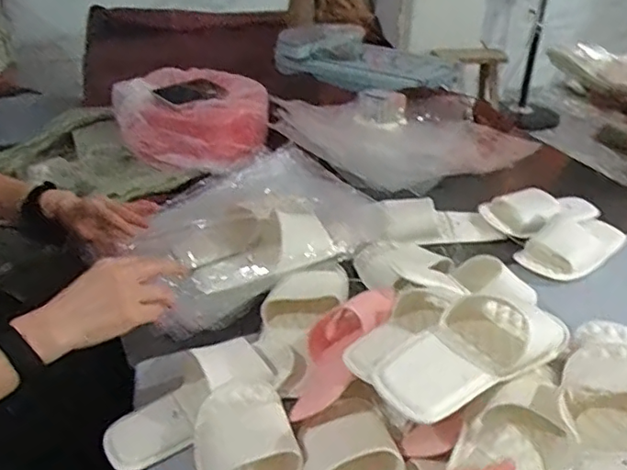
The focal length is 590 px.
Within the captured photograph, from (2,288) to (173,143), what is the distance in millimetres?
401

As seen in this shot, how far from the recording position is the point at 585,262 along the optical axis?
3.042ft

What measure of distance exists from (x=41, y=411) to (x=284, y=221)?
414mm

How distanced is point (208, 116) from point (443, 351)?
0.738 metres

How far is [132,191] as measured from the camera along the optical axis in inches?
42.15

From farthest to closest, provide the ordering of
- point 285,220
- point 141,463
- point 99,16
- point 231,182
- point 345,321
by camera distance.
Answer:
point 99,16 > point 231,182 > point 285,220 > point 345,321 > point 141,463

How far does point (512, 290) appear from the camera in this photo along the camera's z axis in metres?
0.766

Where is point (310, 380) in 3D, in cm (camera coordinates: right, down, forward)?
(-0.3, 17.4, 69.8)

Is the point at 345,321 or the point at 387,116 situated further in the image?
the point at 387,116

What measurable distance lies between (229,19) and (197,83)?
920 millimetres

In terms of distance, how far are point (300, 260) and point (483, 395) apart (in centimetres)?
35.5

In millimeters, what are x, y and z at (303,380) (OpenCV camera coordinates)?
(-12, 174, 698)

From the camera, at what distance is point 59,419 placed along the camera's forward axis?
749 mm

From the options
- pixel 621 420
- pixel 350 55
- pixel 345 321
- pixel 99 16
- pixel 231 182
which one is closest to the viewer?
pixel 621 420

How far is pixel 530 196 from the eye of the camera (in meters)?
1.020

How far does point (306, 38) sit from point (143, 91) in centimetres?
65.4

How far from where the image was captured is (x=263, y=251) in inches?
34.97

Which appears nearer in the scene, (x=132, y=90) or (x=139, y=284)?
(x=139, y=284)

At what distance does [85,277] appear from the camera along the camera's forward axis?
0.644 metres

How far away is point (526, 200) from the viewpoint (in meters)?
1.016

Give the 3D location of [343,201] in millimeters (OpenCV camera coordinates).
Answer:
(52, -58, 1012)

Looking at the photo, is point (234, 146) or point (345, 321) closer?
point (345, 321)

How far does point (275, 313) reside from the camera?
2.677ft
